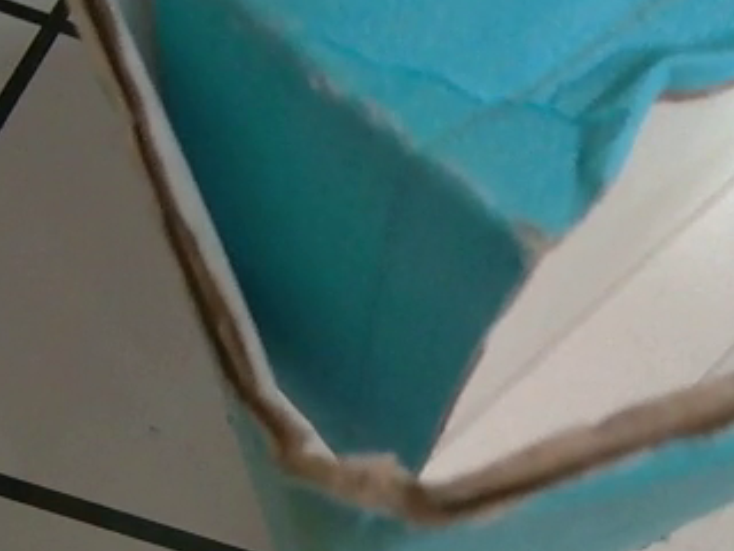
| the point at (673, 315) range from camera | 19.7 cm |
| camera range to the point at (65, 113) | 20.9 cm |
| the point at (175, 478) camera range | 17.4 cm |
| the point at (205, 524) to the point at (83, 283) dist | 5.6 cm |
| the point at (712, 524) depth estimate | 17.7 cm |
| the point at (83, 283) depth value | 19.1 cm |
